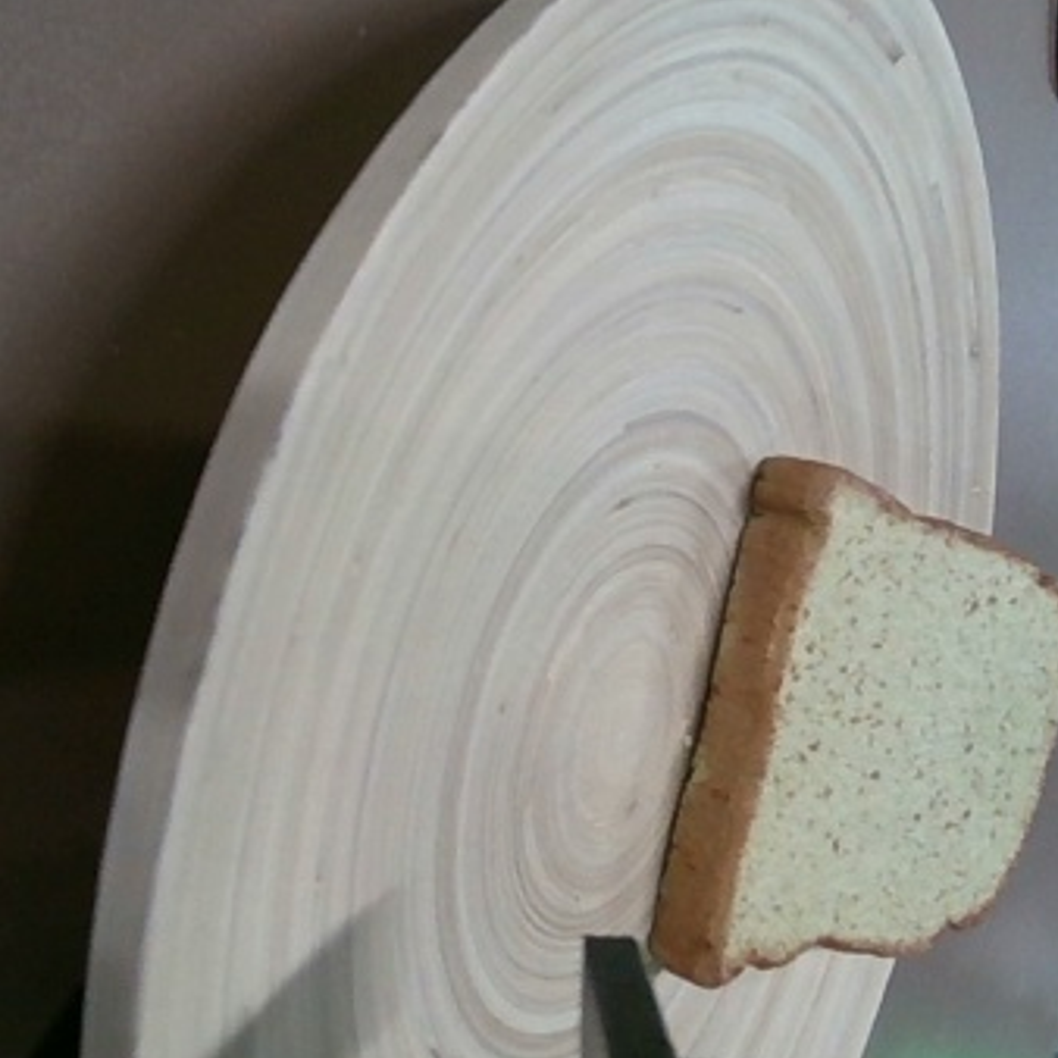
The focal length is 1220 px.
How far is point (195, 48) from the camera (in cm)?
15.0
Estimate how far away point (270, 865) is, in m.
0.135
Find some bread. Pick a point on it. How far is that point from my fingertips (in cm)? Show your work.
Where the fingertips would meet: pixel (378, 995), depth ≈ 16.4 cm
Bread: pixel (887, 680), depth ≈ 27.6 cm
Forward = object depth - fingertip depth = 27.6 - 16.4 = 11.2 cm
Right of the fingertips ≈ 10.9 cm
Down from the fingertips ≈ -2.9 cm
Distance = √(forward² + right² + down²) = √(11.2² + 10.9² + (-2.9)²) = 15.9 cm
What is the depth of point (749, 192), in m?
0.210
